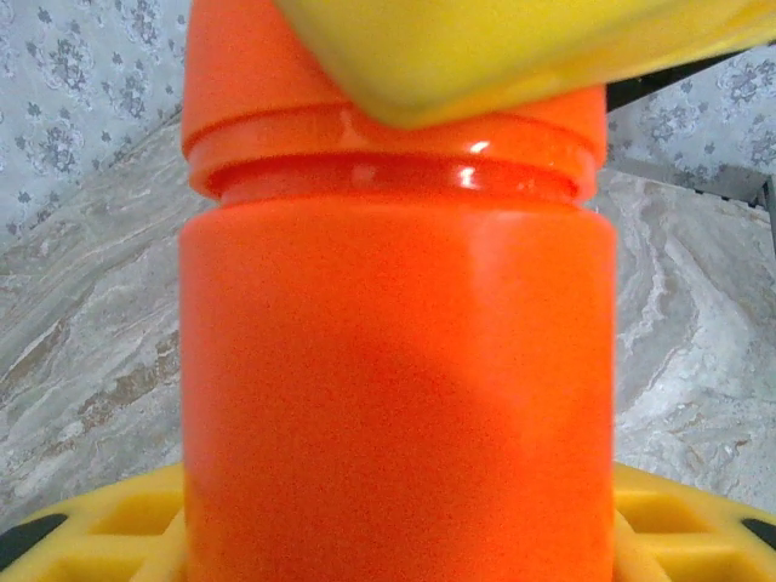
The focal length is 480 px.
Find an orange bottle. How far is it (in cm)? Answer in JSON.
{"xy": [397, 294], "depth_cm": 4.5}
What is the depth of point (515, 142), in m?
0.049
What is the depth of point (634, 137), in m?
0.601
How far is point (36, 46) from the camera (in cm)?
45.0
